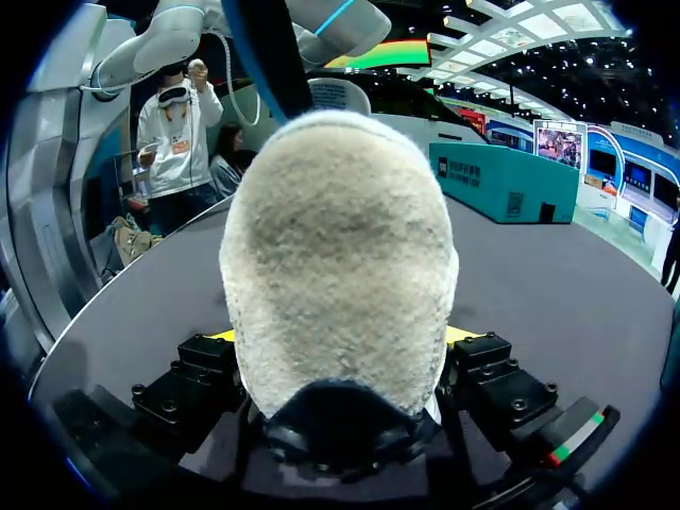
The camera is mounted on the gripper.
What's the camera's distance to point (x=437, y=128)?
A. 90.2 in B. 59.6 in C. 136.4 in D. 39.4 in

A

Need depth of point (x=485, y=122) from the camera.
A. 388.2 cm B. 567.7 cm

A

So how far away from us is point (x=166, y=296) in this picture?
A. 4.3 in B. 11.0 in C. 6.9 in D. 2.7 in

C

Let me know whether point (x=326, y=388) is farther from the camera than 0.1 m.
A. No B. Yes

A

